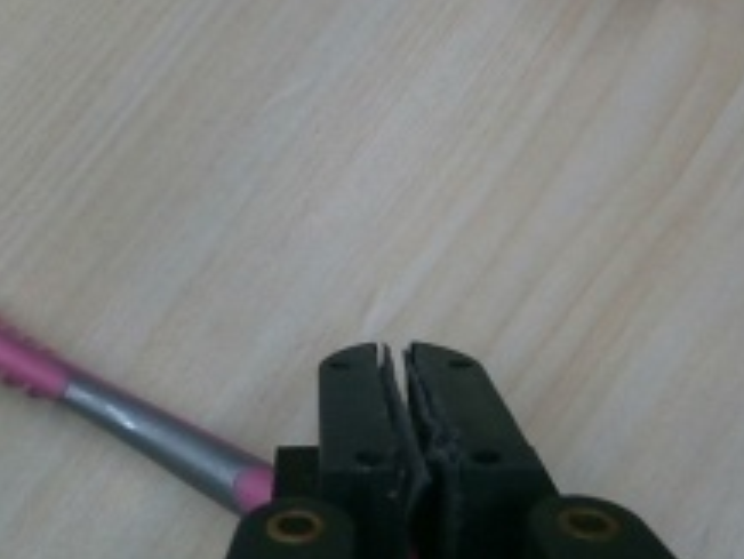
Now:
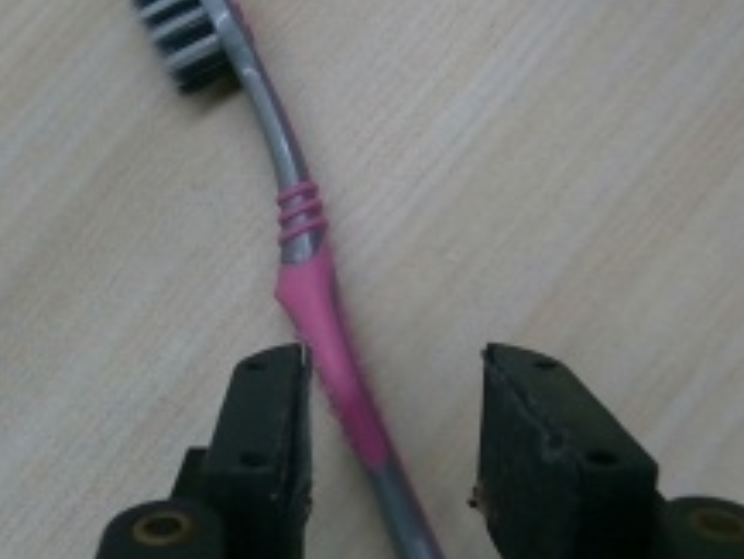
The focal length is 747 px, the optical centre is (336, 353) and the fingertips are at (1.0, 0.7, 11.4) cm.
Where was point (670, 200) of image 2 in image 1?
[323, 157]
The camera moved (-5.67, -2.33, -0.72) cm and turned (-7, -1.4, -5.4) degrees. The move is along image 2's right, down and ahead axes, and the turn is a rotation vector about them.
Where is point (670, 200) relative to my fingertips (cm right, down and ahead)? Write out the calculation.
In image 1: (323, 157)
Lens distortion: small
Corrected for the turn = (323, 157) rotated by (7, 1.4, 5.4) degrees = (365, 56)
Shift in x = 365 - 670 = -305 px
Pixels from centre = 365 - 336 = 29 px
Depth = (focal length * move right - pixels from centre * move ahead) / shift = (747 * (-5.67) - 29 * (-0.72)) / (-305) = (-4235.49 - (-20.88)) / (-305) = -4214.61 / (-305) = 13.8 cm
Right of the camera = (x - centre x) * depth / focal length = (670 - 336) * 13.8 / 747 = 6.2 cm
Down from the camera = (y - centre y) * depth / focal length = (200 - 353) * 13.8 / 747 = -2.8 cm
From the fingertips = (right, down, depth) - fingertips = (6.2, -2.8, 13.8) - (1.0, 0.7, 11.4) = (5.2, -3.5, 2.4) cm
Between the fingers? no
